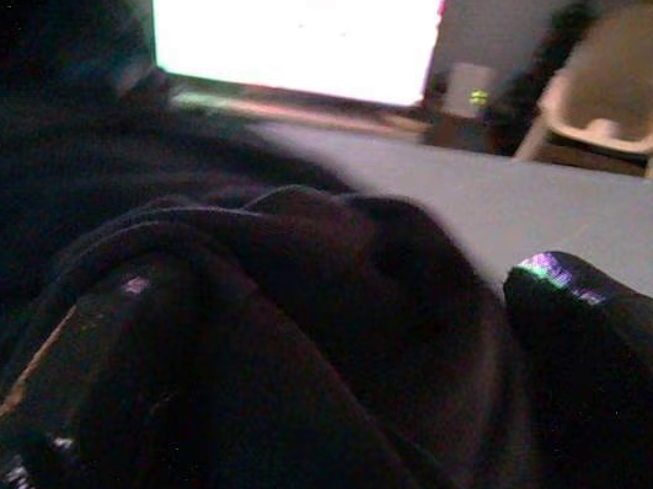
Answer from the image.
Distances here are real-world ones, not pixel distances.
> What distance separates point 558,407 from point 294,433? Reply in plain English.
Best guess: 2 in.
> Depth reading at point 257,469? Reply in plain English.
Around 3 in.
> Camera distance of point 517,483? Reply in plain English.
I'd say 3 in.
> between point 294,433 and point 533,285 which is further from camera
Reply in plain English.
Point 533,285 is the farther one.
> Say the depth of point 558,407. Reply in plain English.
It's 3 in away.
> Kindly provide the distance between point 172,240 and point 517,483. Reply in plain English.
Looks like 3 in.
